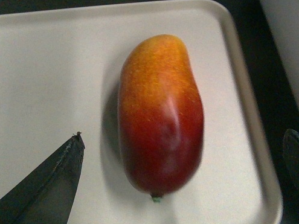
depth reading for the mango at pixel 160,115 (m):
0.142
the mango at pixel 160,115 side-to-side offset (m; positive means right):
-0.008
